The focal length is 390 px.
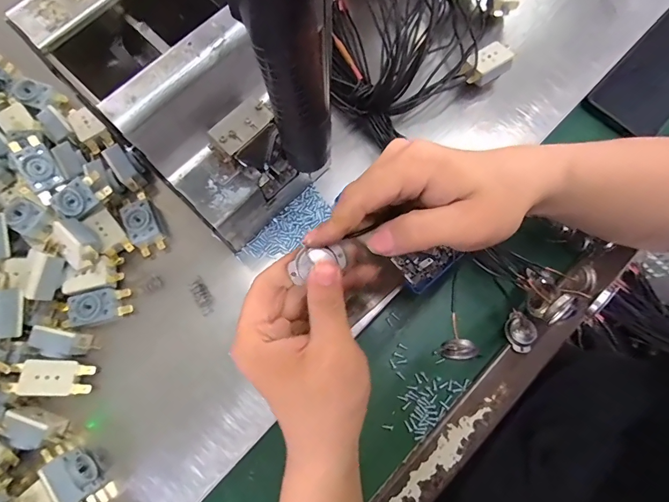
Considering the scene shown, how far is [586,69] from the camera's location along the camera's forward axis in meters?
0.410

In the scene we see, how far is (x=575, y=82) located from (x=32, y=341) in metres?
0.563

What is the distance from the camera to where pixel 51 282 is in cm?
31.6

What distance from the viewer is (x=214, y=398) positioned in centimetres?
32.2

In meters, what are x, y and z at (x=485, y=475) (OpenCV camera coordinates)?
(0.127, 0.190, 0.331)

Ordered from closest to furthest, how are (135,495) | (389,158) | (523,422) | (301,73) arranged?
1. (301,73)
2. (389,158)
3. (135,495)
4. (523,422)

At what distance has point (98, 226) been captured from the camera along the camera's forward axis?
0.334 meters

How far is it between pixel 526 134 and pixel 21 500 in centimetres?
54.4

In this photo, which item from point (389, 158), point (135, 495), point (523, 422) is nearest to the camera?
point (389, 158)

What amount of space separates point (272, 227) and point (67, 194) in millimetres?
172

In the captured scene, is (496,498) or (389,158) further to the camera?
(496,498)

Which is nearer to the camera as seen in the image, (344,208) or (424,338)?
(344,208)

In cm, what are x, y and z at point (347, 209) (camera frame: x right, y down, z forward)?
(0.7, -2.3, 21.7)

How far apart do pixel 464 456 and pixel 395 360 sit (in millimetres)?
97

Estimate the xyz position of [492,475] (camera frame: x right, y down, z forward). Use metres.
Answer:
(0.132, 0.188, 0.327)

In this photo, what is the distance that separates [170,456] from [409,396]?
0.207 m

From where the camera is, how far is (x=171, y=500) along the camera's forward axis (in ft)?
1.002

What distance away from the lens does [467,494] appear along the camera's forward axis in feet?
1.078

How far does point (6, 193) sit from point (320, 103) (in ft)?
1.034

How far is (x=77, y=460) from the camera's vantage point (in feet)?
0.971

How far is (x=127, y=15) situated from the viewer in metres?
0.263

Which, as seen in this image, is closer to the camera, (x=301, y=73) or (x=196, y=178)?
(x=301, y=73)

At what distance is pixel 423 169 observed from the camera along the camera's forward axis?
206 millimetres
